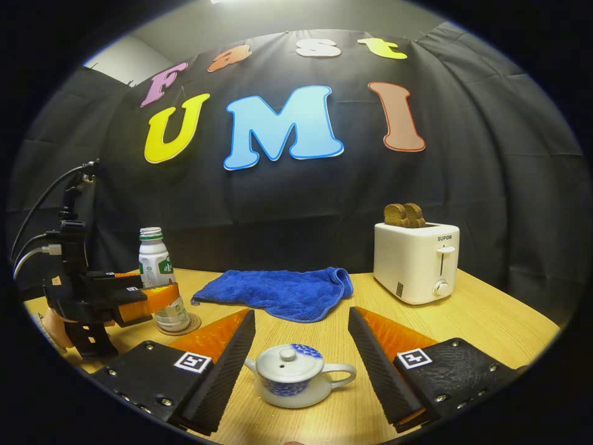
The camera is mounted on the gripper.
depth of pixel (374, 144)
Give it in centimeters. Digits only.
=> 50.8
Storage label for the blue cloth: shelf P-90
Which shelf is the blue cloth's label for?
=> The blue cloth goes on shelf P-90.
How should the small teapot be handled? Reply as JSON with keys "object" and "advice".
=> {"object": "small teapot", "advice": "Grip it gently and keep it upright so the lid doesn't fall off."}
Which lies at the greater depth: the white toaster at (417, 262) or the blue cloth at (278, 291)?
=> blue cloth
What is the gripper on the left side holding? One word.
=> Bottle
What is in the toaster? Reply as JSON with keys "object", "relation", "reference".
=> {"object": "bread slices", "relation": "in", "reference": "toaster"}
